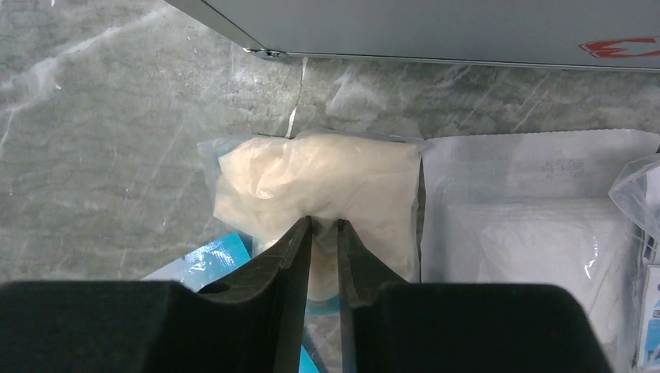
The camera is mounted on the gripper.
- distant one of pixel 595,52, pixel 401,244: pixel 401,244
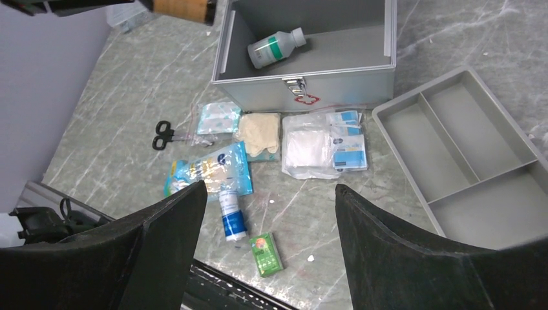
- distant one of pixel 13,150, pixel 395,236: pixel 13,150
